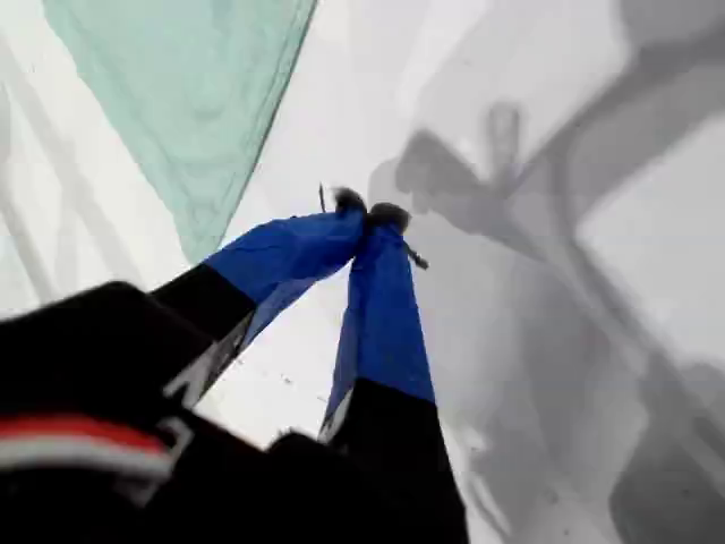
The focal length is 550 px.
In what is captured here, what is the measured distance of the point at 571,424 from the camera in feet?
0.526

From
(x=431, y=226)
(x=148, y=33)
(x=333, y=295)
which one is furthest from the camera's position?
(x=148, y=33)

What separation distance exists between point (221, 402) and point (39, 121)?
24.5 centimetres

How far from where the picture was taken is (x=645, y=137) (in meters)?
0.129

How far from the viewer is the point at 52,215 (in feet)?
1.359

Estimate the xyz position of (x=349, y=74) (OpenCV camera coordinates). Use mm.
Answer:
(-3, -66, 186)

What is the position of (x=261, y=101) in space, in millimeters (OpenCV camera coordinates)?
(-38, -67, 219)

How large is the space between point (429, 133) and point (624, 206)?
0.060 metres

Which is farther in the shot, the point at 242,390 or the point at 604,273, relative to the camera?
the point at 242,390

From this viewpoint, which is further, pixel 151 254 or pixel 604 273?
pixel 151 254

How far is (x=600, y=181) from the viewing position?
0.138m

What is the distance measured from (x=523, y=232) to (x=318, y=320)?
0.102 meters

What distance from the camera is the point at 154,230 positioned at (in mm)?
309

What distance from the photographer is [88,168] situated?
0.350 meters

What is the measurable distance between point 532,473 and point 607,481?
0.023 meters

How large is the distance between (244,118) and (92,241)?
0.200 m

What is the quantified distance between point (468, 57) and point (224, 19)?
0.114 meters

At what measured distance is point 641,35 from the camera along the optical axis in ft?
0.408

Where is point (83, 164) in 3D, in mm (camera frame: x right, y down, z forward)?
(-174, -68, 354)

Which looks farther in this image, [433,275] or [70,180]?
[70,180]

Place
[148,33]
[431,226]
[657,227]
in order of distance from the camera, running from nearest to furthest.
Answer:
[657,227]
[431,226]
[148,33]

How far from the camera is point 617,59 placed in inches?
5.07

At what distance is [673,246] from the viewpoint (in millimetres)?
131
